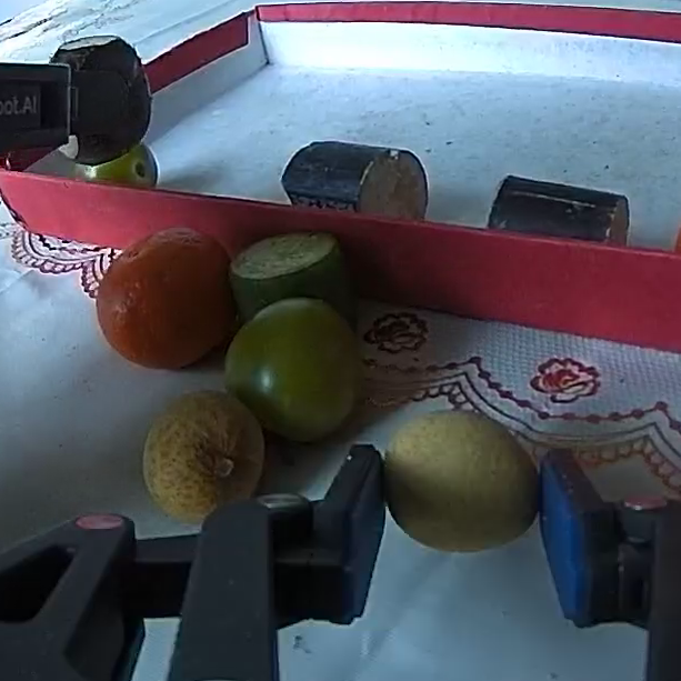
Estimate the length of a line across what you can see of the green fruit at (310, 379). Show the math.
True size ≈ 3.3 cm
Edge pixels: (252, 318), (346, 417)
Size in pixels = √((346 − 252)² + (417 − 318)²) = 137 px
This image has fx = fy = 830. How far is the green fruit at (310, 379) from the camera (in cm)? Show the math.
Distance from the camera = focal length × true size ÷ size in pixels = 830 × 3.3 ÷ 137 = 20.0 cm
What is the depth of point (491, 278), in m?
0.223
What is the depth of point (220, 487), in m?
0.174
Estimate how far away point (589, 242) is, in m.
0.204
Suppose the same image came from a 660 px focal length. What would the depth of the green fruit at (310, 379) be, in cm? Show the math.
Distance from the camera = focal length × true size ÷ size in pixels = 660 × 3.3 ÷ 137 = 15.9 cm
